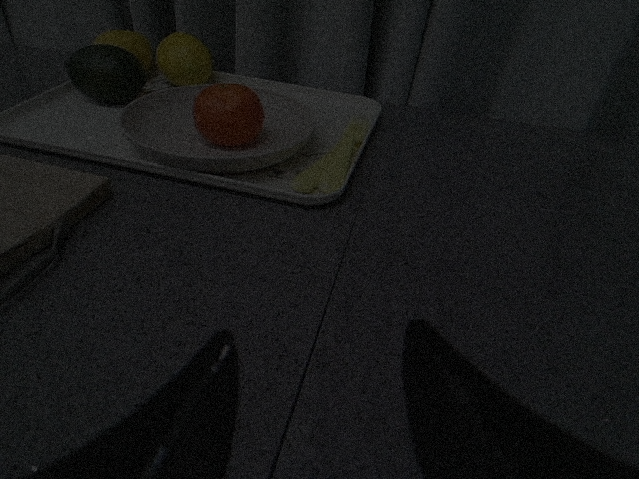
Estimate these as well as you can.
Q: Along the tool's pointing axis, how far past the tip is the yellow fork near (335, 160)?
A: roughly 37 cm
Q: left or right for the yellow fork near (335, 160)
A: right
